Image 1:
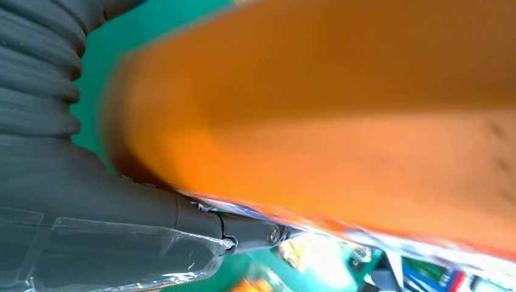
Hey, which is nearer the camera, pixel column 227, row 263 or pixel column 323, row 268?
pixel column 227, row 263

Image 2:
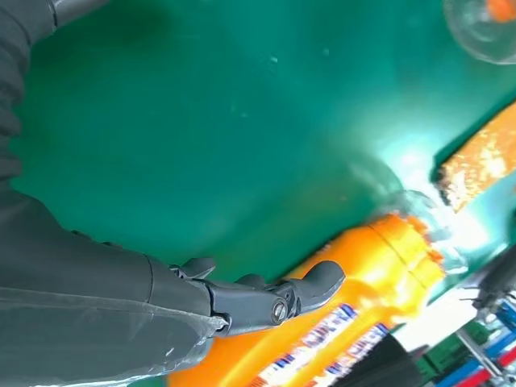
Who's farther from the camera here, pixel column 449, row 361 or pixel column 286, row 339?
pixel column 449, row 361

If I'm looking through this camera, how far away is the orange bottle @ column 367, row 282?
about 29.5 centimeters

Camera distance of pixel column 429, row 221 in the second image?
about 31.6 centimeters

